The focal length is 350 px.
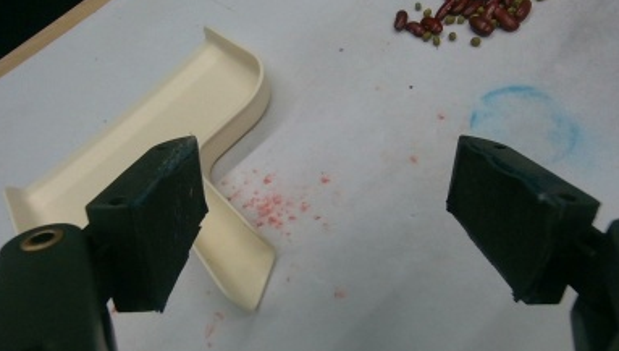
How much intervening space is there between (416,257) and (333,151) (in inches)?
2.78

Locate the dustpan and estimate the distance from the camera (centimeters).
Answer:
(151, 118), 24.4 centimeters

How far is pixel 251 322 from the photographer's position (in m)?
0.154

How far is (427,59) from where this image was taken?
0.672 ft

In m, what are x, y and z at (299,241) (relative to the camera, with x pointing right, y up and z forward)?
(-0.005, -0.032, 0.168)

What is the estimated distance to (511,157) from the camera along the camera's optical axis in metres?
0.091

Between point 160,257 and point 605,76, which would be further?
point 605,76

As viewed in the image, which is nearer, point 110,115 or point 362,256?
point 362,256

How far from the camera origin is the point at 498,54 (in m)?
0.193

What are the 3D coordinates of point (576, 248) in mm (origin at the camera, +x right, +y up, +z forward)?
(56, -15, 73)

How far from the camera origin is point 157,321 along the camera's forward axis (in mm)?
166

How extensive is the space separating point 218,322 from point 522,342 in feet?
0.404

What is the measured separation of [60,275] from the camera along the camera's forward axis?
0.197ft

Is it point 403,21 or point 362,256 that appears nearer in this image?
point 362,256

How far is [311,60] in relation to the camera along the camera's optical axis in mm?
232

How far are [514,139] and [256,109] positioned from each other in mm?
136

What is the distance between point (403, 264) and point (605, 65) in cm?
14.2

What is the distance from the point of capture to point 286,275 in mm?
161
